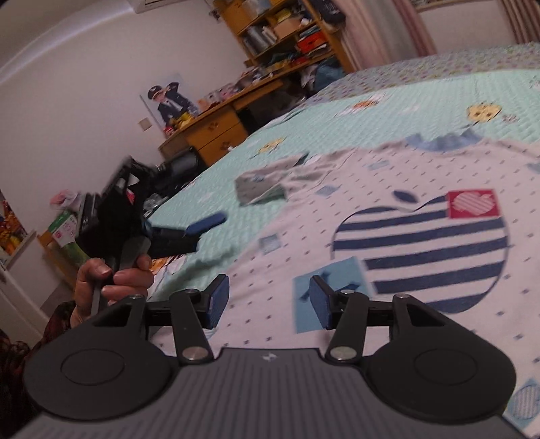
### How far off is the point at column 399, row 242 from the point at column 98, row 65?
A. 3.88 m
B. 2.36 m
B

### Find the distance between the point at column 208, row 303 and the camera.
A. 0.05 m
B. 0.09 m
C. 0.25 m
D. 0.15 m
B

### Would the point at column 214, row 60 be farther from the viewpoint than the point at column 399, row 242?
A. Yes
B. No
A

